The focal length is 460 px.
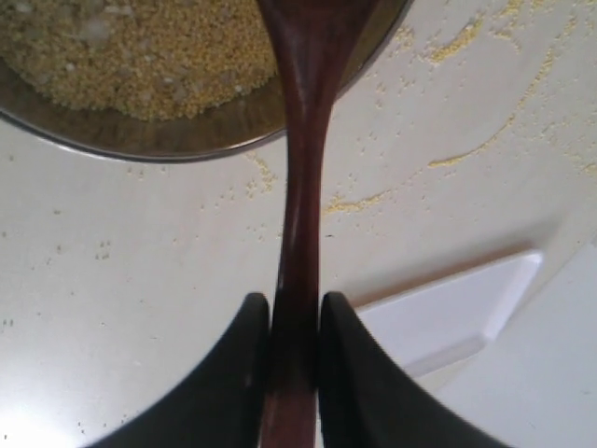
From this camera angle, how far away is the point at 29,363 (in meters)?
0.274

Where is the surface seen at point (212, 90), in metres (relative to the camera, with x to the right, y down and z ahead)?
(-0.028, -0.038, 0.153)

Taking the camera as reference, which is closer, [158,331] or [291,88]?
[291,88]

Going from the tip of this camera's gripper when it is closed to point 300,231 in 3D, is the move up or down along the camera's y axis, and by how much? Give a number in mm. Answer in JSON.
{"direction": "up", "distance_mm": 26}

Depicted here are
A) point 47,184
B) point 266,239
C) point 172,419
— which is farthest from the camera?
point 266,239

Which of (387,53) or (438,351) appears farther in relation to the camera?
(438,351)

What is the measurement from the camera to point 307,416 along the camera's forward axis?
0.332 ft

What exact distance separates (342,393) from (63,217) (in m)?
0.184

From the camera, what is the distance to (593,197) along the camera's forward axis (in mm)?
437

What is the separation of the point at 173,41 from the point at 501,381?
1.958 feet

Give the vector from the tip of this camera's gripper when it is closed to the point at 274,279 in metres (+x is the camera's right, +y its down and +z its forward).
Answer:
(-0.014, 0.020, 0.198)

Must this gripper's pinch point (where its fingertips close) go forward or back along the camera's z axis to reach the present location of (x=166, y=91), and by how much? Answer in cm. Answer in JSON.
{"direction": "forward", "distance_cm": 2.6}

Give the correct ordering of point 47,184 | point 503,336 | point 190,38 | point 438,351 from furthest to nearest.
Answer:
point 503,336, point 438,351, point 47,184, point 190,38

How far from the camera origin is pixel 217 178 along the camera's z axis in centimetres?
24.0

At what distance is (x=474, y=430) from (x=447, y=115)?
241 millimetres

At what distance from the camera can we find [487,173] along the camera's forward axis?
33.8 centimetres

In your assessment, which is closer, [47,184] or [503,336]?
[47,184]

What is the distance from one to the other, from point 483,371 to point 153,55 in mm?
608

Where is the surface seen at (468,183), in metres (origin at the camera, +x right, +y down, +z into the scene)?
(0.126, -0.015, 0.337)

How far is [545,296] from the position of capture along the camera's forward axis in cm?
54.1

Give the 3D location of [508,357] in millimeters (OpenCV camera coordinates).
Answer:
(264, 190, 576)

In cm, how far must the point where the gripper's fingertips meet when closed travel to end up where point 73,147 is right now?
7.7

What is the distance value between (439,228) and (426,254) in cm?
2.9

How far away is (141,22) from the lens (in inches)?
5.23

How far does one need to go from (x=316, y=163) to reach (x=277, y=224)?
0.177 meters

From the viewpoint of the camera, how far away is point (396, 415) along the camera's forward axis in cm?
6.7

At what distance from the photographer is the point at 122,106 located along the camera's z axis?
0.469ft
